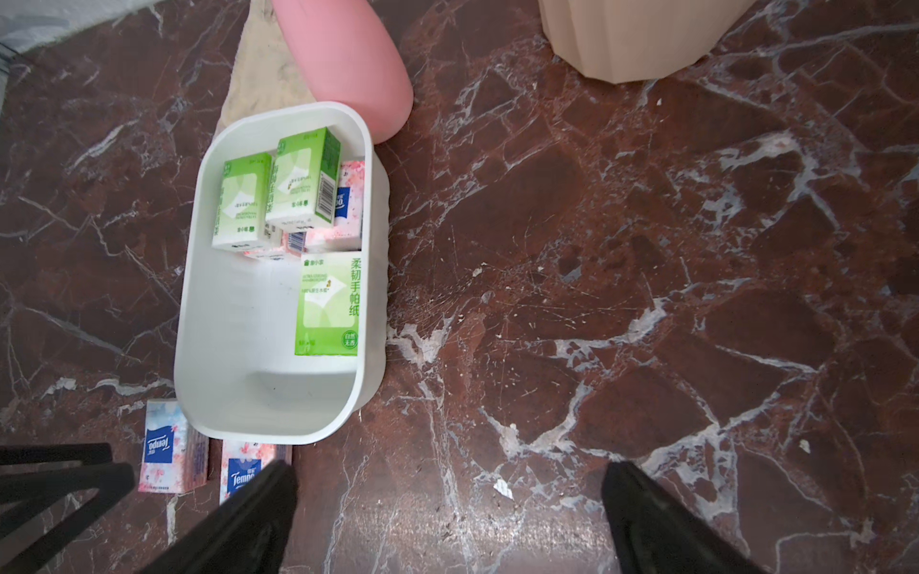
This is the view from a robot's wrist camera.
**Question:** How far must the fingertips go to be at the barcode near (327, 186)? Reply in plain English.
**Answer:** Measured at the fingertips, my distance to the barcode near (327, 186) is 9.3 inches.

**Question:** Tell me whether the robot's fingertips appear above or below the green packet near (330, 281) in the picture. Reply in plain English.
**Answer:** In the picture, the robot's fingertips are below the green packet near (330, 281).

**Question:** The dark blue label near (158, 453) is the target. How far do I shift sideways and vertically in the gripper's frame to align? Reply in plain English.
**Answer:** To center the dark blue label near (158, 453) on the tool axis, the gripper moves 10.3 inches left and 6.4 inches down.

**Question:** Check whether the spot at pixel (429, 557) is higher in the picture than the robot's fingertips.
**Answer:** No.

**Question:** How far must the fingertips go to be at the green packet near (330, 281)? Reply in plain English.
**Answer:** Measured at the fingertips, my distance to the green packet near (330, 281) is 7.0 inches.

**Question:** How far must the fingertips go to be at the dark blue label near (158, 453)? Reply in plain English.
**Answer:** Measured at the fingertips, my distance to the dark blue label near (158, 453) is 13.2 inches.

